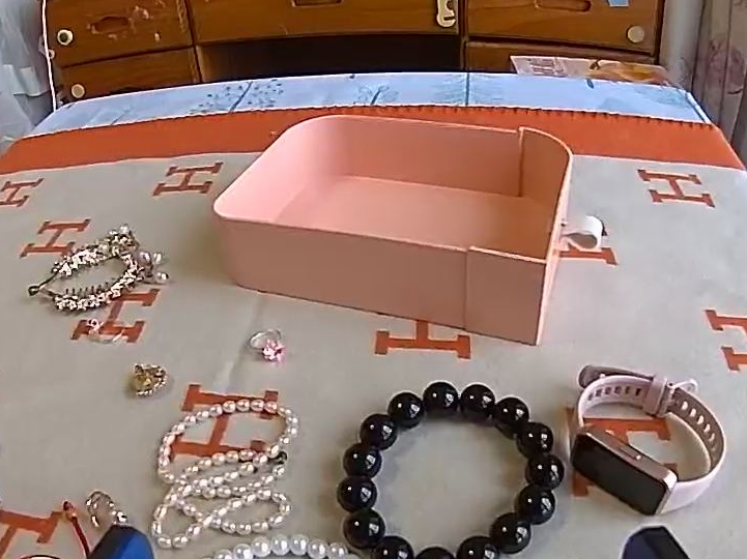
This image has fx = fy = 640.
1. Could you tell me the width of the pink box (inches)? Tell me briefly.
Measured across, the pink box comes to 7.2 inches.
2. Checking: how far is the smartwatch from my camera right now (inches)? Tell me briefly.
The smartwatch has a depth from the camera of 8.5 inches.
3. camera to the pink box distance pls
[inches] Tell me briefly.
The distance from the camera to the pink box is 14.8 inches.
